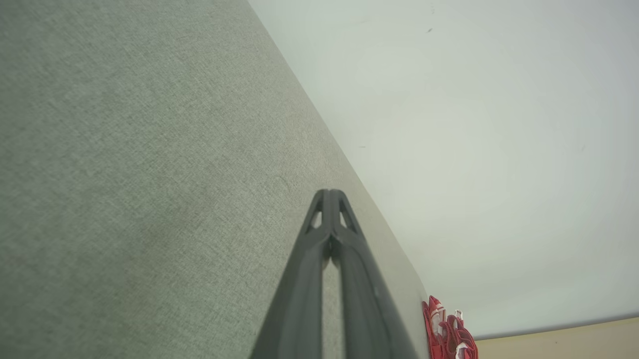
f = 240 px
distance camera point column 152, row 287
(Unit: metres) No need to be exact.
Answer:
0.13m
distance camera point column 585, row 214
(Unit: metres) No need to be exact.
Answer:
0.73m
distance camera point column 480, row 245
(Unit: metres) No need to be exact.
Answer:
0.86m
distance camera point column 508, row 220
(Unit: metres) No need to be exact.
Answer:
0.78m
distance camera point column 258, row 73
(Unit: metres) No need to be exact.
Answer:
0.28m
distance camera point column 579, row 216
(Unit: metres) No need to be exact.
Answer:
0.73m
